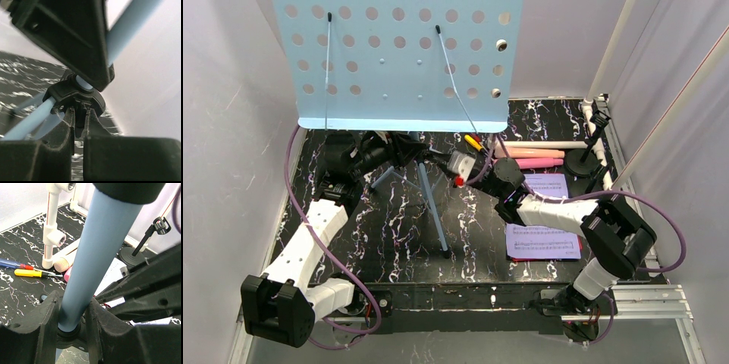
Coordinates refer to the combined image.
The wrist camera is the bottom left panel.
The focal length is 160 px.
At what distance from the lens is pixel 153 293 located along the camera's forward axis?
0.164 m

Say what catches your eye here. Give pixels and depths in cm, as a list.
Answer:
- pale-blue pole [95, 258]: 7.9 cm

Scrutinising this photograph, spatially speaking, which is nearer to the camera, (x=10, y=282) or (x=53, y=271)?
(x=10, y=282)

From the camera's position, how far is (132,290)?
16.9 centimetres

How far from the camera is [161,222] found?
0.525m

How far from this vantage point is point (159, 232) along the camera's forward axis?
53.0 centimetres

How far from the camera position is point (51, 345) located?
0.290ft

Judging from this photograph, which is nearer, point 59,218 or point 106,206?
point 106,206

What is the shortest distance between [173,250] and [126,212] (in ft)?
0.396

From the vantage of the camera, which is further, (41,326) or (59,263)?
(59,263)

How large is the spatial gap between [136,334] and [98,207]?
48mm

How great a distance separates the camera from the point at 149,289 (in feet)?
0.567

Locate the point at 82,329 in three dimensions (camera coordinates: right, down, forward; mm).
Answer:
(-8, 52, 151)

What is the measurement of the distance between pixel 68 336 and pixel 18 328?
0.083 meters

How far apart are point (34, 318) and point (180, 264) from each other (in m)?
0.138

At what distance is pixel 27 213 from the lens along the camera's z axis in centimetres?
66.7

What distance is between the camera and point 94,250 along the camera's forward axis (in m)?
0.076

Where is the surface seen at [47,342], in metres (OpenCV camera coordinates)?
(-0.020, 0.032, 0.075)
